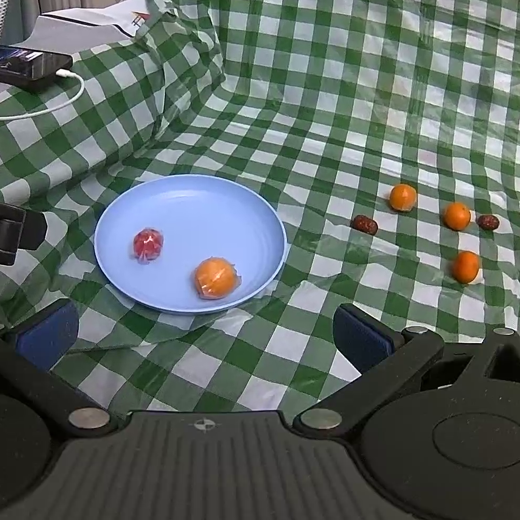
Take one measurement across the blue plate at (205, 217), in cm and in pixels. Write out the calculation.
Real size ≈ 19.8 cm
Edges: (94, 244), (286, 244)
Size in the image = 286 - 94 = 192 px
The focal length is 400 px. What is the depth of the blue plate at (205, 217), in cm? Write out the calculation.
Depth = focal length * real size / size in the image = 400 * 19.8 / 192 = 41.2 cm
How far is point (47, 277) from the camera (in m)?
0.337
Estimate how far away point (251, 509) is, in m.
0.038
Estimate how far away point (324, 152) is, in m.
0.567
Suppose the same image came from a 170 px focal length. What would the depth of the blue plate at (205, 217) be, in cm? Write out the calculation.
Depth = focal length * real size / size in the image = 170 * 19.8 / 192 = 17.5 cm
